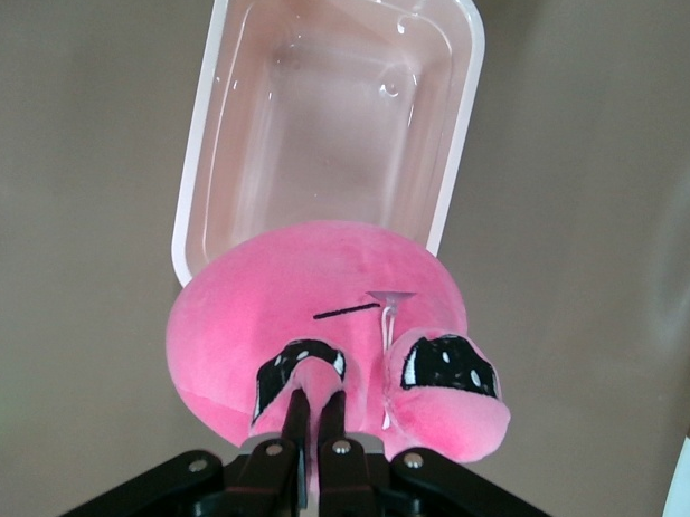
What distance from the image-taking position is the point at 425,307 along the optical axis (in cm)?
20.8

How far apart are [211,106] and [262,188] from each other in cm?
13.5

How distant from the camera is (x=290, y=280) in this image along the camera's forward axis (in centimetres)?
21.3

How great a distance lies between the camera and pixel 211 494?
107mm

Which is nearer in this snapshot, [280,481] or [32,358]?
[280,481]

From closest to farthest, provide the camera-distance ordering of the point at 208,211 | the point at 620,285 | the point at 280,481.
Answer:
1. the point at 280,481
2. the point at 208,211
3. the point at 620,285

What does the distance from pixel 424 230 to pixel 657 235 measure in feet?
1.131

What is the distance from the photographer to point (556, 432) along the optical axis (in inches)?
22.53

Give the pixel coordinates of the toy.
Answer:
(322, 333)

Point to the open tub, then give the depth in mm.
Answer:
(199, 188), 400 mm

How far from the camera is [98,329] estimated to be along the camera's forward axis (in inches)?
20.68

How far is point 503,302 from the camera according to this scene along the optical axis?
543 mm

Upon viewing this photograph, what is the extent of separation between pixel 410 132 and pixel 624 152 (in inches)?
10.57

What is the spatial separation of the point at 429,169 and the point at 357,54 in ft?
0.568

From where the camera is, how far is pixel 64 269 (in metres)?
0.514

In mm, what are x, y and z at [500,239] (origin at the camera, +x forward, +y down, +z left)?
(532, -24, -192)

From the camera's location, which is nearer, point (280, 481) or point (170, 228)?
point (280, 481)

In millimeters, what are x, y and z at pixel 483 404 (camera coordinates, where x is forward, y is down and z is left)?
(170, 58, -55)

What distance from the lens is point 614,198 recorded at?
532 millimetres
